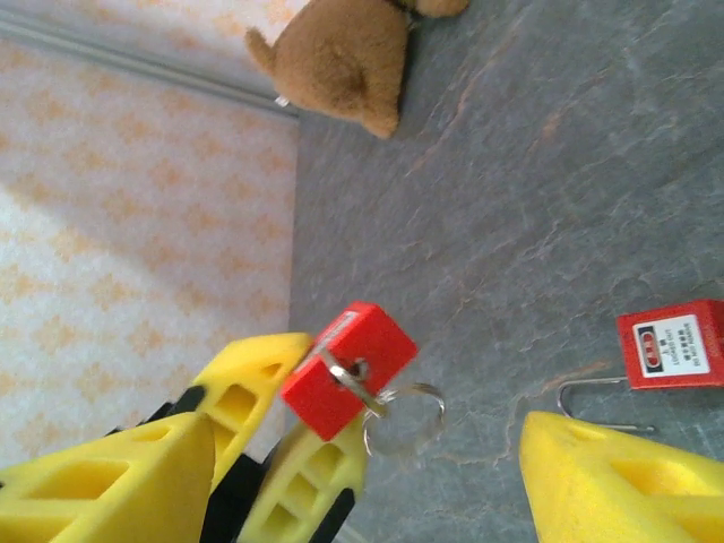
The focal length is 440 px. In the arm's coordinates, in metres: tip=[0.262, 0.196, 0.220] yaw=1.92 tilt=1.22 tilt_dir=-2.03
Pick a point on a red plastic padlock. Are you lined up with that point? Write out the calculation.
Red plastic padlock: pixel (672, 344)
Where the gripper would land if lowered straight down: right of the image
Offset right in the image ≈ -0.032 m
Offset up in the image ≈ 0.033 m
Image right, in the arm's axes = (cos(yaw), sin(yaw)) = (cos(1.92), sin(1.92)) = (-0.342, 0.940)
Image up, in the arm's axes = (-sin(yaw), cos(yaw)) = (-0.940, -0.342)
Move = offset right × image right + offset up × image up = -0.032 × (-0.342, 0.940) + 0.033 × (-0.940, -0.342) = (-0.020, -0.041) m
Target = tip + move = (0.262, 0.196) + (-0.020, -0.041) = (0.242, 0.155) m
Distance to move = √((-0.020)² + (-0.041)²) = 0.046 m
Lined up (within 0.02 m)? 0.046 ≥ 0.02, so no
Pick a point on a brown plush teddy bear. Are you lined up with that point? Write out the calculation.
Brown plush teddy bear: pixel (335, 61)
Where the gripper would land if lowered straight down: right of the image
Offset right in the image ≈ -0.249 m
Offset up in the image ≈ 0.336 m
Image right, in the arm's axes = (cos(yaw), sin(yaw)) = (cos(1.92), sin(1.92)) = (-0.342, 0.940)
Image up, in the arm's axes = (-sin(yaw), cos(yaw)) = (-0.940, -0.342)
Move = offset right × image right + offset up × image up = -0.249 × (-0.342, 0.940) + 0.336 × (-0.940, -0.342) = (-0.231, -0.349) m
Target = tip + move = (0.262, 0.196) + (-0.231, -0.349) = (0.031, -0.153) m
Distance to move = √((-0.231)² + (-0.349)²) = 0.419 m
Lined up (within 0.02 m)? 0.419 ≥ 0.02, so no
